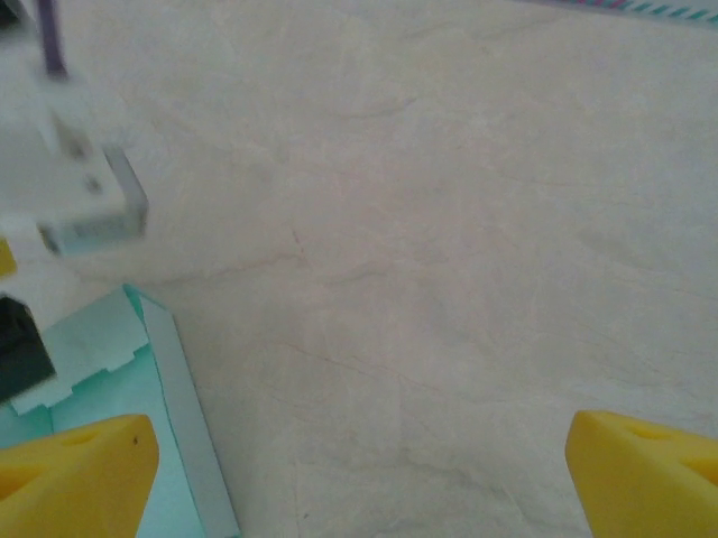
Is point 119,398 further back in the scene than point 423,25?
No.
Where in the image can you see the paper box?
135,392
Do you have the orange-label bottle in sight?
No.
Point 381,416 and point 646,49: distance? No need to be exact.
12 in.
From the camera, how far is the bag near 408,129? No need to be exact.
Can't see any bag.
